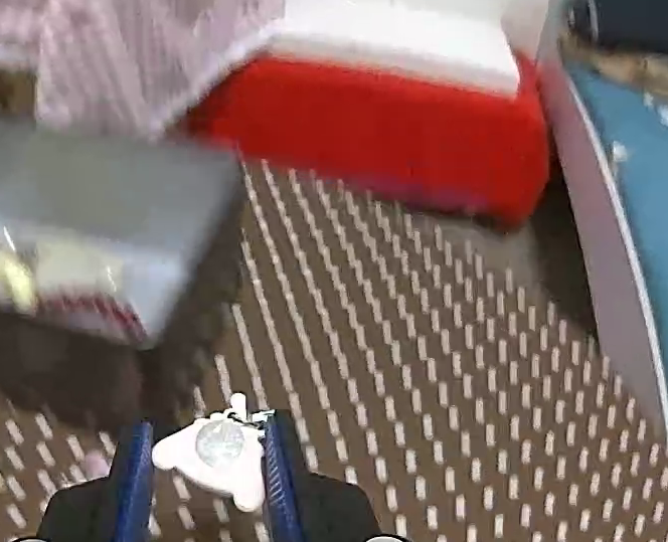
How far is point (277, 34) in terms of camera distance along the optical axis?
1228 mm

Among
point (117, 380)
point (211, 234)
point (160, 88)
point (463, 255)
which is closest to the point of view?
point (117, 380)

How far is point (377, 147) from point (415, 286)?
105.9 centimetres

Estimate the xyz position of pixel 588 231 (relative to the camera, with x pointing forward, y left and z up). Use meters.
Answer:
(1.039, -0.454, 0.070)

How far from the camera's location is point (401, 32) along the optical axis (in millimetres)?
1300

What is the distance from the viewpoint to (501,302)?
29.2cm

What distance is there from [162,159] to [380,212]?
0.133 meters

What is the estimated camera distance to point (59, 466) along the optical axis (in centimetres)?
20.4

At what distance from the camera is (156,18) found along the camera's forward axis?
89.5 cm

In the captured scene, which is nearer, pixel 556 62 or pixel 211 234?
pixel 211 234

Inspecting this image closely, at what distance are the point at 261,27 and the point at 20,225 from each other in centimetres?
112.2

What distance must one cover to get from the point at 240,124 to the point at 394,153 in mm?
336

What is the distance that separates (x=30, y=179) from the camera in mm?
212

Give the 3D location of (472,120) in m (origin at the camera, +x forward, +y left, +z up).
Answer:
(1.246, -0.294, 0.308)

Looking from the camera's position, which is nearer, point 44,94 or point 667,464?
point 667,464

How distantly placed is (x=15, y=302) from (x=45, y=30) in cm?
68.2

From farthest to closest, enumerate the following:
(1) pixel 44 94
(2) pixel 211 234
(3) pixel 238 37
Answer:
(3) pixel 238 37, (1) pixel 44 94, (2) pixel 211 234

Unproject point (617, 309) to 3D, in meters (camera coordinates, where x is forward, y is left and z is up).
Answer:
(0.864, -0.428, -0.053)

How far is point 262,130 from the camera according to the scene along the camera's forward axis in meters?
1.313

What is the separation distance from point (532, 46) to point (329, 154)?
0.636m

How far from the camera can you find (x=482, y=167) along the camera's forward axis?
4.332ft

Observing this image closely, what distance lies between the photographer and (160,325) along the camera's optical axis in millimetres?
171

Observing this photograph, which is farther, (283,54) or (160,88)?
(283,54)
